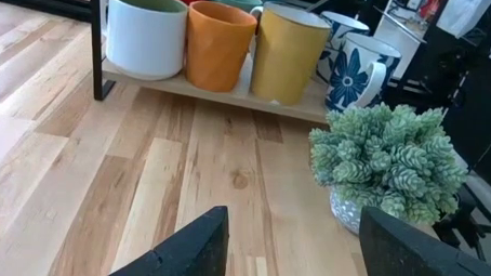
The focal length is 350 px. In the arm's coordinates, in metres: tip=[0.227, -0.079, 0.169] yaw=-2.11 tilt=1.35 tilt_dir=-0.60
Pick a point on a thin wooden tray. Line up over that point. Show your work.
Thin wooden tray: at (233, 92)
Where the gripper would land: below the picture
Gap right in the picture ≈ -0.028 m
Gap up in the picture ≈ 0.389 m
Picture right, in the arm's axes = (cos(yaw), sin(yaw)) = (cos(-2.11), sin(-2.11)) = (-0.513, -0.858)
Picture up, in the arm's axes = (-sin(yaw), cos(yaw)) = (0.858, -0.513)
Move = gap right × picture right + gap up × picture up = -0.028 × (-0.513, -0.858) + 0.389 × (0.858, -0.513) = (0.348, -0.176) m
Goal = tip + move = (0.227, -0.079) + (0.348, -0.176) = (0.575, -0.255) m
Distance to move = √(0.348² + (-0.176)²) = 0.390 m
Lined up already (within 0.02 m)? 0.390 ≥ 0.02, so no
